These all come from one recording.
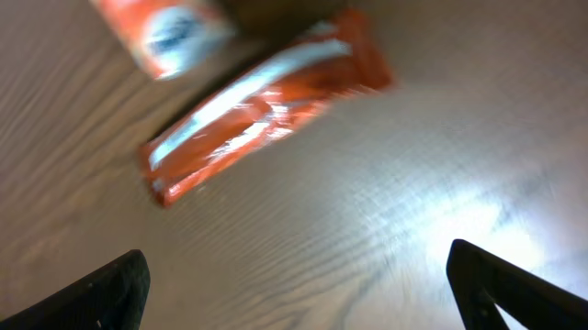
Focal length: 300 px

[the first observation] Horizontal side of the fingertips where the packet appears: left
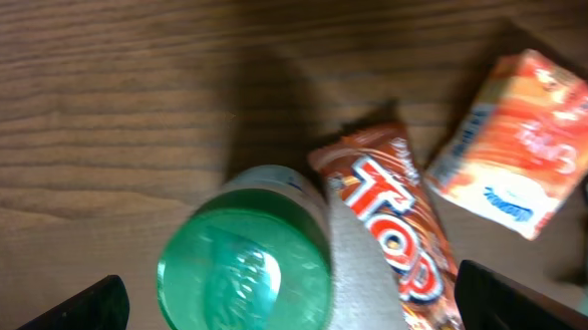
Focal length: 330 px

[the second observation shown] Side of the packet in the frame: right.
